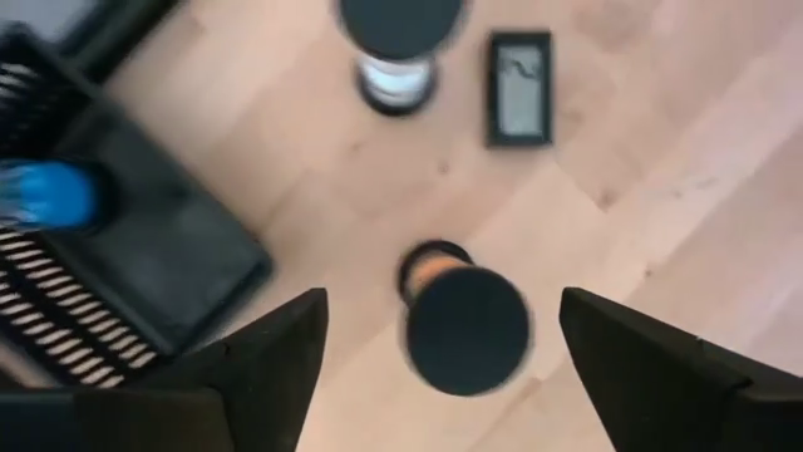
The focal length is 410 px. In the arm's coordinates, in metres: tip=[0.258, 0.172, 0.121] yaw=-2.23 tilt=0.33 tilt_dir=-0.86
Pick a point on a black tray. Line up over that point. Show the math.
Black tray: at (149, 271)
Where the gripper would land: (429, 285)
Gap right in the image ≈ -0.148 m
Gap up in the image ≈ -0.006 m (as if seen from straight overhead; perspective puts the point's pixel above the landing spot)
Image right, in the arm's axes = (cos(yaw), sin(yaw)) = (cos(-2.23), sin(-2.23)) = (-0.612, -0.790)
Image up, in the arm's axes = (-sin(yaw), cos(yaw)) = (0.790, -0.612)
Move = gap right * image right + gap up * image up = -0.148 * (-0.612, -0.790) + (-0.006) * (0.790, -0.612) = (0.086, 0.121) m
Target = tip + move = (0.258, 0.172) + (0.086, 0.121) = (0.344, 0.293) m
Distance to move = sqrt(0.086^2 + 0.121^2) = 0.148 m
Already lined up (within 0.02 m)? 0.148 >= 0.02, so no
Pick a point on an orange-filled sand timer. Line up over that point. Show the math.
Orange-filled sand timer: at (464, 319)
Where the gripper would land: (429, 285)
Gap right in the image ≈ 0.013 m
Gap up in the image ≈ -0.012 m
Image right, in the arm's axes = (cos(yaw), sin(yaw)) = (cos(-2.23), sin(-2.23)) = (-0.612, -0.790)
Image up, in the arm's axes = (-sin(yaw), cos(yaw)) = (0.790, -0.612)
Move = gap right * image right + gap up * image up = 0.013 * (-0.612, -0.790) + (-0.012) * (0.790, -0.612) = (-0.017, -0.003) m
Target = tip + move = (0.258, 0.172) + (-0.017, -0.003) = (0.241, 0.169) m
Distance to move = sqrt((-0.017)^2 + (-0.003)^2) = 0.017 m
Already lined up (within 0.02 m)? 0.017 < 0.02, so yes
